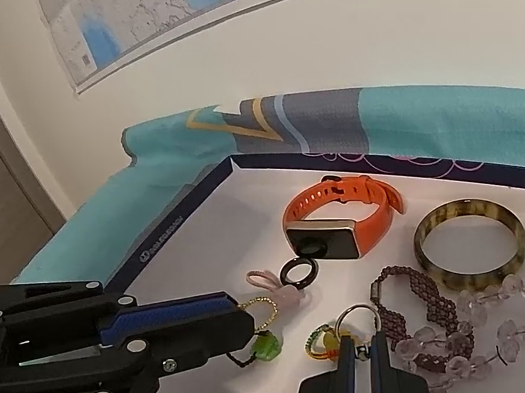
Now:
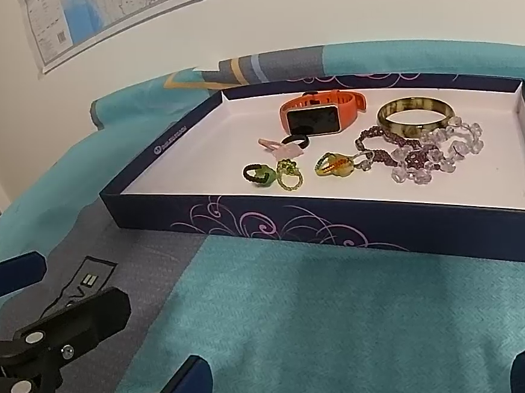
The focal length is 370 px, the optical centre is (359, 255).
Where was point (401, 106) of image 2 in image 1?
[453, 211]
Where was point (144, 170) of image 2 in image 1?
[131, 284]
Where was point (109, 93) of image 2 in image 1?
[136, 123]
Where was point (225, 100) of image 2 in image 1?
[236, 169]
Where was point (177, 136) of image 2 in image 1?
[170, 232]
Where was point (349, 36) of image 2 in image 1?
[394, 76]
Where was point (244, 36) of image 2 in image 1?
[265, 71]
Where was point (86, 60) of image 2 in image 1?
[112, 86]
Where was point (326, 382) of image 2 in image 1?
out of view
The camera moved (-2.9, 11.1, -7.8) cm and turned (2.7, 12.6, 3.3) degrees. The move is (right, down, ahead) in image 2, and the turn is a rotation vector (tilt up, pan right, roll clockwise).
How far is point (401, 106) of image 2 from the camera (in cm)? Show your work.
Match in image 1: (453, 211)
Lens distortion: too large to triangulate
Estimated depth: about 29.9 cm
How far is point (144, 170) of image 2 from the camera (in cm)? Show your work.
Match in image 1: (131, 284)
Lens distortion: too large to triangulate
Estimated depth: about 26.0 cm
